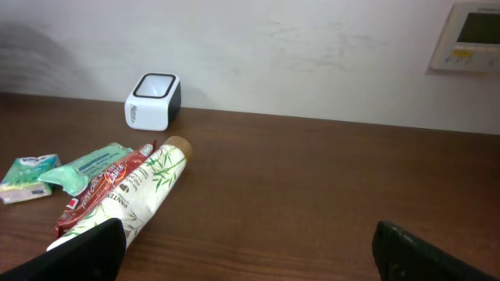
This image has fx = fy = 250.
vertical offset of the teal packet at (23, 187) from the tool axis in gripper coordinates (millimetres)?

down: 117 millimetres

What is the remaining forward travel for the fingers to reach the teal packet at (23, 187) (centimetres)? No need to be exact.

roughly 19 centimetres

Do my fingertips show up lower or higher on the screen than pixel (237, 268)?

higher

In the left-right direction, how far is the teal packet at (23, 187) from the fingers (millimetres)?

left: 287 millimetres

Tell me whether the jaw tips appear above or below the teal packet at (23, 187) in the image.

below

